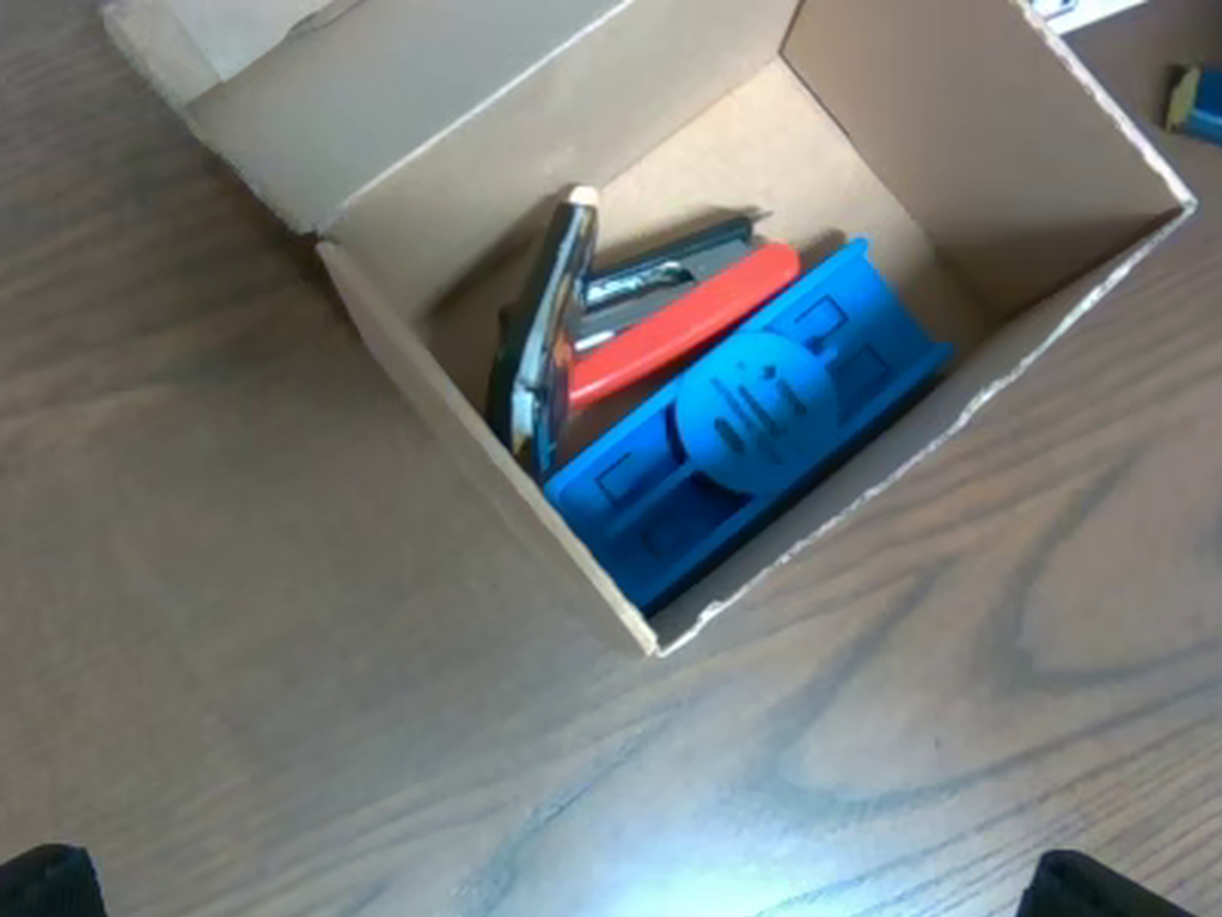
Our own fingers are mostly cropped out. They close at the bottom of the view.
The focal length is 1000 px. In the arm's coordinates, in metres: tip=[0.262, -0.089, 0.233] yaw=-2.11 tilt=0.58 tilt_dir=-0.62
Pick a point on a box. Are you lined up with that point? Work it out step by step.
Box: at (899, 120)
Going straight down, the gripper lands at: (508, 740)
Offset right in the picture ≈ 0.127 m
Offset up in the picture ≈ 0.209 m
Picture right, in the arm's axes = (cos(yaw), sin(yaw)) = (cos(-2.11), sin(-2.11)) = (-0.513, -0.858)
Picture up, in the arm's axes = (-sin(yaw), cos(yaw)) = (0.858, -0.513)
Move = offset right * picture right + offset up * picture up = 0.127 * (-0.513, -0.858) + 0.209 * (0.858, -0.513) = (0.114, -0.216) m
Goal = tip + move = (0.262, -0.089) + (0.114, -0.216) = (0.376, -0.305) m
Length of the move = sqrt(0.114^2 + (-0.216)^2) = 0.244 m
Lined up (within 0.02 m)? 0.244 >= 0.02, so no
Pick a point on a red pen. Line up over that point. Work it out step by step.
Red pen: at (737, 291)
Going straight down, the gripper lands at: (508, 740)
Offset right in the picture ≈ 0.073 m
Offset up in the picture ≈ 0.150 m
Picture right, in the arm's axes = (cos(yaw), sin(yaw)) = (cos(-2.11), sin(-2.11)) = (-0.513, -0.858)
Picture up, in the arm's axes = (-sin(yaw), cos(yaw)) = (0.858, -0.513)
Move = offset right * picture right + offset up * picture up = 0.073 * (-0.513, -0.858) + 0.150 * (0.858, -0.513) = (0.091, -0.140) m
Goal = tip + move = (0.262, -0.089) + (0.091, -0.140) = (0.353, -0.229) m
Length of the move = sqrt(0.091^2 + (-0.140)^2) = 0.167 m
Lined up before the move (within 0.02 m)? 0.167 >= 0.02, so no
